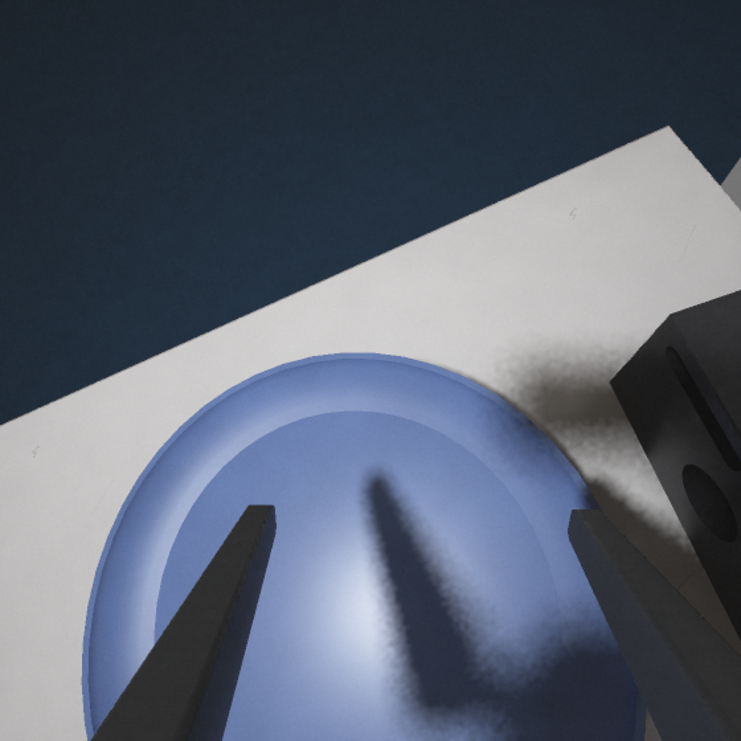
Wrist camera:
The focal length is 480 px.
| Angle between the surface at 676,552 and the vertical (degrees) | 90° |
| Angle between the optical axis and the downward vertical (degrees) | 22° |
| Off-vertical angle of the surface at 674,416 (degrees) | 0° |
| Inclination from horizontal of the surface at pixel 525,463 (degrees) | 27° |
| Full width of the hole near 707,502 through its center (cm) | 2 cm |
